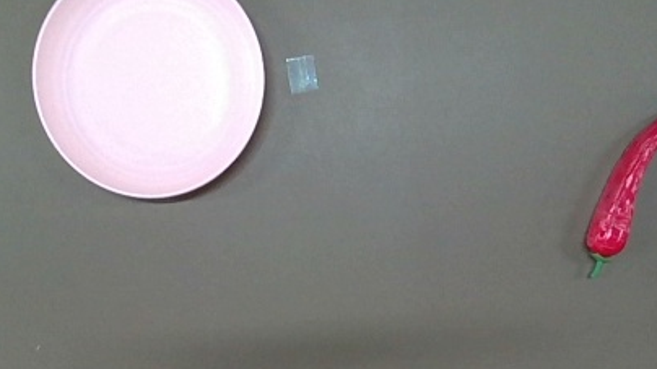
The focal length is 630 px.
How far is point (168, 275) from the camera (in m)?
0.572
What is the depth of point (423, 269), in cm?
55.9
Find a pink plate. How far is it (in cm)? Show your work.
Position in the image: (147, 59)
Edge pixels: (33, 77), (264, 77)
Size in the image = 264 - 33 = 231 px
Actual size ≈ 19.7 cm
Depth = focal length * actual size / size in the image = 630 * 19.7 / 231 = 53.7 cm
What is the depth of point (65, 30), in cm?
53.4
